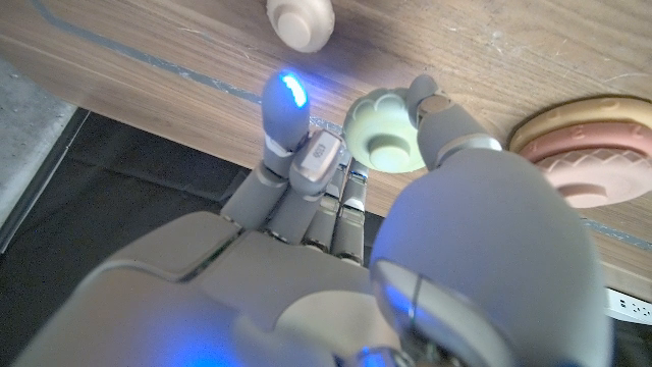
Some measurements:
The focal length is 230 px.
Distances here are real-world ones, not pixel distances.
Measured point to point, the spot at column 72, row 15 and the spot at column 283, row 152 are 341 mm apart.
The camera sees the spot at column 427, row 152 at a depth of 83 mm.
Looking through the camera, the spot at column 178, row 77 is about 291 mm away.
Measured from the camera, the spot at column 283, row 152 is 95 mm away.
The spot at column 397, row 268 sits 49 mm from the camera.
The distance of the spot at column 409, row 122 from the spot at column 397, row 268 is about 88 mm.
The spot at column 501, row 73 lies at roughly 173 mm from the camera.
